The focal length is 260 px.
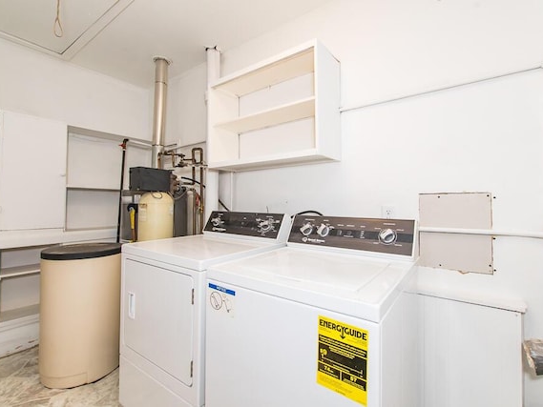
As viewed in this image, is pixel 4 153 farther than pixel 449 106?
Yes

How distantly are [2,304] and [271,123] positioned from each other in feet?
9.31

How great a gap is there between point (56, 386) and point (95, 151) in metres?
2.20

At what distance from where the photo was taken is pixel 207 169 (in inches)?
84.3

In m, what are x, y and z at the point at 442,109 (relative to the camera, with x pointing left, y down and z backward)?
(-0.91, -0.50, -1.36)

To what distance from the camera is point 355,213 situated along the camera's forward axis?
163 centimetres

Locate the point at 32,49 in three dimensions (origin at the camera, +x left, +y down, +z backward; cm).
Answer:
(215, -139, -243)

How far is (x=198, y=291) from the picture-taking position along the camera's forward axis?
1.12 metres

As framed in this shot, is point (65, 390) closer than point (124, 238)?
Yes

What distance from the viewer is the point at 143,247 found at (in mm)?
1479

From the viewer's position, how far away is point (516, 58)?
47.0 inches

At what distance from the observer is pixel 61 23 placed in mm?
2067

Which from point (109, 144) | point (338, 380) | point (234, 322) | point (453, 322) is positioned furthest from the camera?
point (109, 144)

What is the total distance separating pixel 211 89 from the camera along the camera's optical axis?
205cm

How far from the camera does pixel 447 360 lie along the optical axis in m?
1.27

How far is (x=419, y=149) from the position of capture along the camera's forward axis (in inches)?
56.0

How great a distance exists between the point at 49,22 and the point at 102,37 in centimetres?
34

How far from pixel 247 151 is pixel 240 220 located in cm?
68

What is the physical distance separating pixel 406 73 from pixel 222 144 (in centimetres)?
137

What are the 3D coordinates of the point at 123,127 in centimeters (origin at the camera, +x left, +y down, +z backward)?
(169, -87, -305)

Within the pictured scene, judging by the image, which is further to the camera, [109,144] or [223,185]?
[109,144]

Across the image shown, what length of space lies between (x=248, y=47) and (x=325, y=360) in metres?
2.35

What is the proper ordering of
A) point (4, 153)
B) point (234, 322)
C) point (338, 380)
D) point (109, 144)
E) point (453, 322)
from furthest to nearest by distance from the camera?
point (109, 144) > point (4, 153) > point (453, 322) > point (234, 322) > point (338, 380)
